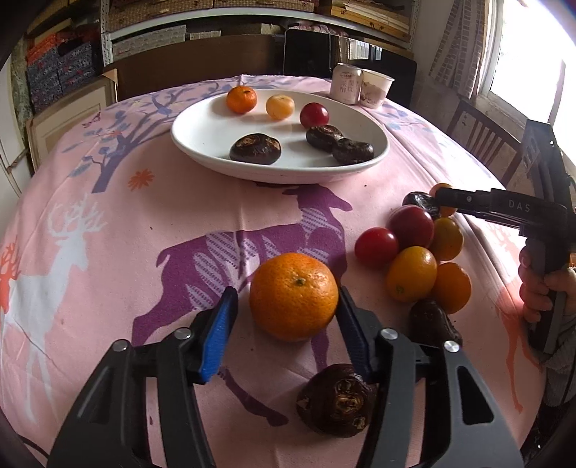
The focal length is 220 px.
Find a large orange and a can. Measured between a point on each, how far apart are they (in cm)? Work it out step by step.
Large orange: pixel (293, 295), depth ~ 9.7 cm
Can: pixel (346, 88), depth ~ 37.5 cm
Gap in the image plane ~ 35.7 cm
Depth gap = 37.5 - 9.7 = 27.8 cm
Distance = sqrt(gap in the image plane**2 + depth gap**2) = sqrt(35.7**2 + 27.8**2) = 45.2 cm
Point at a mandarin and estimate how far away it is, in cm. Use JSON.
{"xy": [241, 100], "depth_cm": 26.5}
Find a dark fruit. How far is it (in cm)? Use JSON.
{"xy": [338, 400], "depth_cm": 8.0}
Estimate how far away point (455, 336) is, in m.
0.088
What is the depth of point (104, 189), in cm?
18.0
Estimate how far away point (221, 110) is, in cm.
27.9
